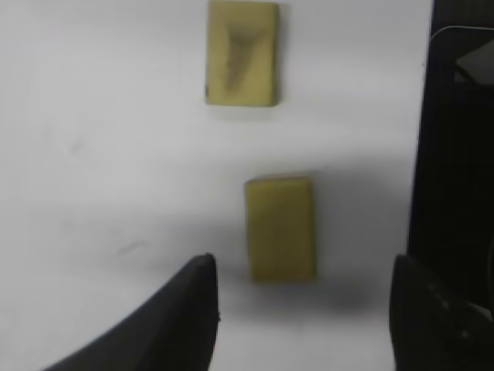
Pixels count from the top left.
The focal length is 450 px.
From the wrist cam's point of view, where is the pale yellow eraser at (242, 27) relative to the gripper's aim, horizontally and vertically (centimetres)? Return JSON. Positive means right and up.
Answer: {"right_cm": -1.8, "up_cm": 6.3}
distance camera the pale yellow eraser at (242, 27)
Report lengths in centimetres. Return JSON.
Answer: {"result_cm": 14.2}
